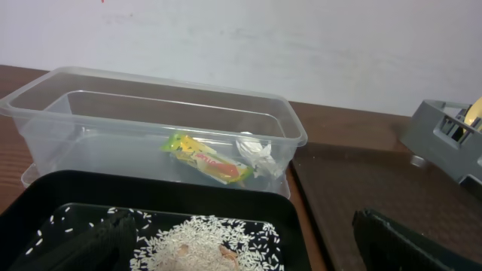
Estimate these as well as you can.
the snack wrapper near (230, 172) end-to-end length (centimeters) = 10.3
the snack wrapper near (230, 172) → the black tray near (72, 188) length (centimeters) = 17.1
camera range to the black tray near (72, 188) (centimeters) = 26.0
the snack wrapper near (230, 172) distance from lens (centimeters) = 29.2
